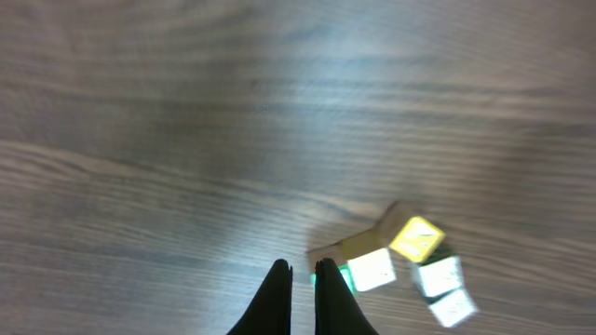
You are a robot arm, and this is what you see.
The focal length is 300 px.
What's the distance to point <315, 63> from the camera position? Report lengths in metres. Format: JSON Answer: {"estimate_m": 0.212}
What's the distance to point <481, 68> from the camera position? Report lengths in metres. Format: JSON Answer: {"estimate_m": 0.224}
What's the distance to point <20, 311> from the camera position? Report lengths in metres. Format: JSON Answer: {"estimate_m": 0.239}
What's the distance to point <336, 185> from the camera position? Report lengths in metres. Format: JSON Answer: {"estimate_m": 0.238}
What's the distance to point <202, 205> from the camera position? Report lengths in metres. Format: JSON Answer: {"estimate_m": 0.231}
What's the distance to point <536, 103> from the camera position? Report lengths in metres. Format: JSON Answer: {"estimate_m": 0.237}
